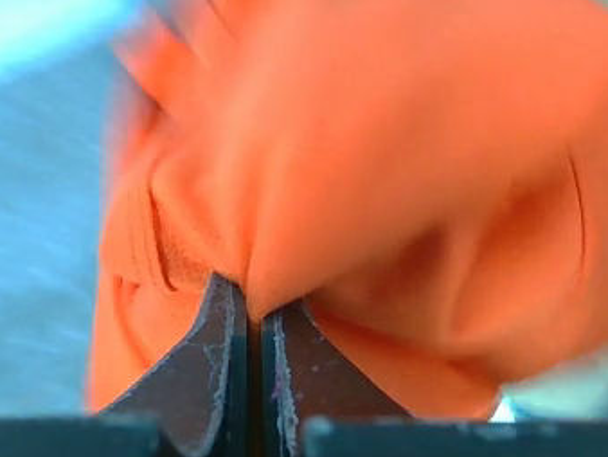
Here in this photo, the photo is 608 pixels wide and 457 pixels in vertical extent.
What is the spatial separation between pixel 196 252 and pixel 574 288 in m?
0.075

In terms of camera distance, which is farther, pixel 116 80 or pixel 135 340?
pixel 116 80

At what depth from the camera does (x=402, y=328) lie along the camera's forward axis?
5.44 inches

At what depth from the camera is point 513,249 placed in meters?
0.144

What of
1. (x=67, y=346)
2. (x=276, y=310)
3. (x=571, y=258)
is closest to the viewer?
(x=276, y=310)

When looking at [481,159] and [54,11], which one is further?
[54,11]

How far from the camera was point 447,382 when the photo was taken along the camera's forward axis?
0.142m

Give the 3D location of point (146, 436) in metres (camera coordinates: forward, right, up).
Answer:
(0.036, -0.008, -0.010)

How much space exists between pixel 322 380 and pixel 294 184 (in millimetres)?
43

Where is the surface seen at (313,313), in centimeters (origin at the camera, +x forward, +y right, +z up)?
(13.0, 0.2, -1.5)

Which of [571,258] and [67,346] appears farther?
[67,346]

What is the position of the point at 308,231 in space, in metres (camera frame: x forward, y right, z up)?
(0.122, 0.001, 0.000)

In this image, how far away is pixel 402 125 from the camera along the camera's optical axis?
131 mm

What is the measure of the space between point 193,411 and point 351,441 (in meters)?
0.048

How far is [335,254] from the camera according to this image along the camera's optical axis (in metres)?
0.124

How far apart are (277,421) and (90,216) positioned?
1.091 ft

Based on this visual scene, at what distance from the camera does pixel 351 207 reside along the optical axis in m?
0.125

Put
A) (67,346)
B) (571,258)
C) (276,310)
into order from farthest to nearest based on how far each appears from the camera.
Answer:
(67,346) → (571,258) → (276,310)

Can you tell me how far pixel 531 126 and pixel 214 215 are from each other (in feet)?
0.211

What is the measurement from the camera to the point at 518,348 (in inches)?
5.65

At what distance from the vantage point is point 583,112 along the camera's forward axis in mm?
143

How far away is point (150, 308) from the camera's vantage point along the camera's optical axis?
14.2cm
